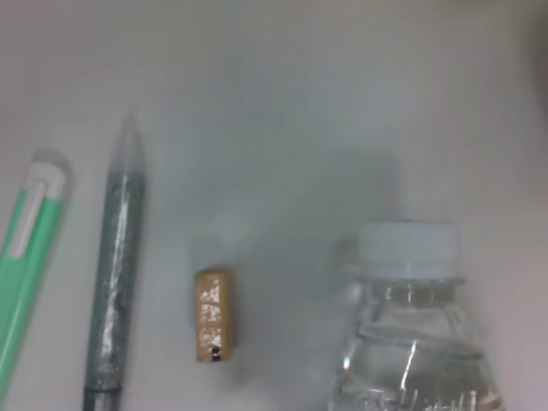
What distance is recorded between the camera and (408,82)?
0.213 metres

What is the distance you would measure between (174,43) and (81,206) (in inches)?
3.03

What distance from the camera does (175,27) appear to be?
0.216 m

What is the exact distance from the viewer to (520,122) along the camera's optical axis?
21.2 centimetres

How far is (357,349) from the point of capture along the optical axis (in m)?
0.200

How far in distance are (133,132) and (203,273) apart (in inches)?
2.59

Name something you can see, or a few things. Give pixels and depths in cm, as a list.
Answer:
- grey glue pen [114, 282]: 20.1 cm
- green art knife [26, 282]: 20.1 cm

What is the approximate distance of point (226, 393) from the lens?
20.4 centimetres

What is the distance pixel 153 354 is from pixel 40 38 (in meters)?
0.137

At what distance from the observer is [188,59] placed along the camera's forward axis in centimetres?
21.5

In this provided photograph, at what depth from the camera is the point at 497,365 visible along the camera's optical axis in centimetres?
20.4

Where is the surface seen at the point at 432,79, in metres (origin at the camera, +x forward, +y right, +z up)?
(0.213, 0.063, 0.052)

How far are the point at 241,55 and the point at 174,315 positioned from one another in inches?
4.31

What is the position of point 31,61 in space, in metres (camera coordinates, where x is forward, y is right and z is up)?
(0.215, -0.102, 0.060)

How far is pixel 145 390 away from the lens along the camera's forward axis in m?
0.205
